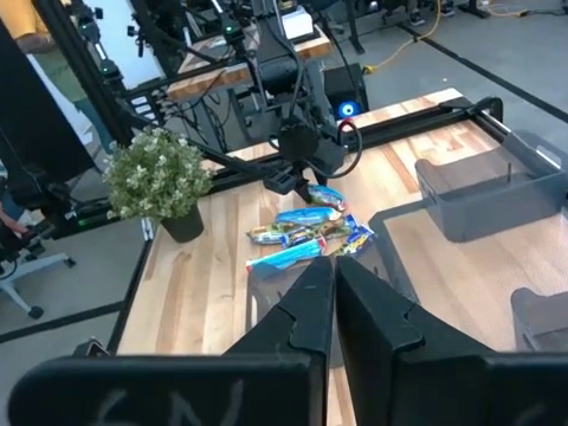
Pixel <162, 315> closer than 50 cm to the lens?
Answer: no
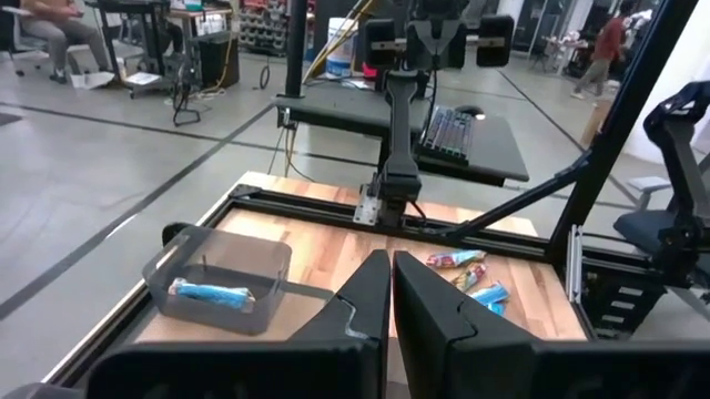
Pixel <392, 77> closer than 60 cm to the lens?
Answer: no
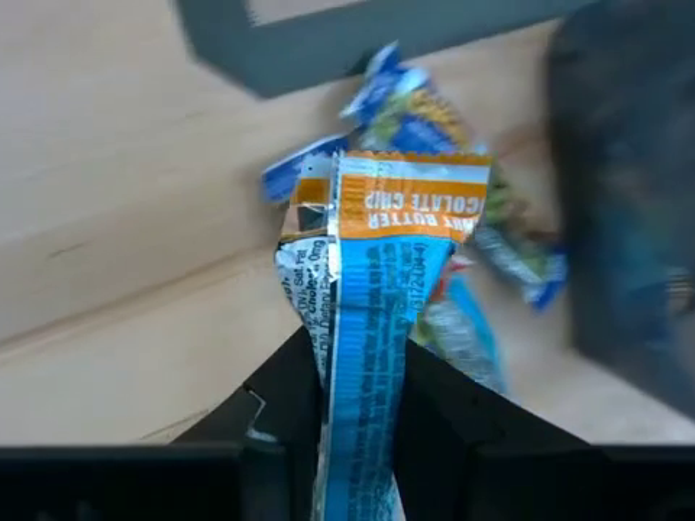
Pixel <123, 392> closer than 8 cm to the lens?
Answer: no
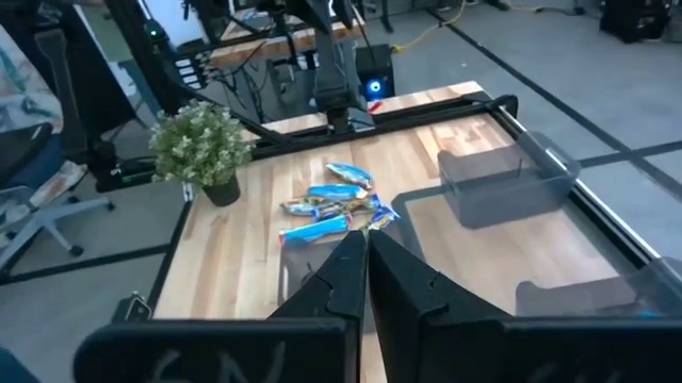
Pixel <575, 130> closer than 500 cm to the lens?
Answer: yes
